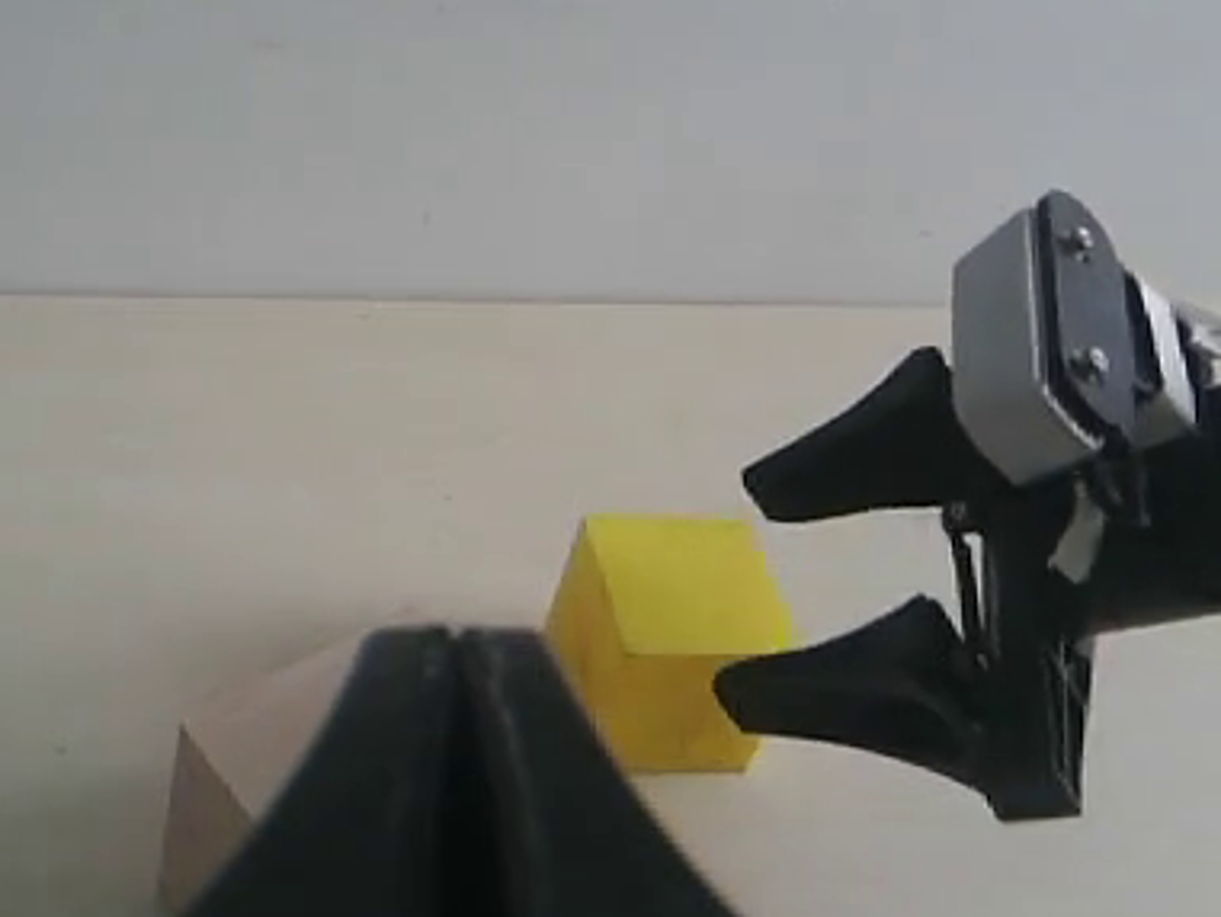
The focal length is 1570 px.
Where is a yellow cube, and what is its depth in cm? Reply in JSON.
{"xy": [668, 597], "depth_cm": 50.8}
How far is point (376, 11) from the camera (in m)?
0.616
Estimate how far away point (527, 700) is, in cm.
10.2
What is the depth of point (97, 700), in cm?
50.5
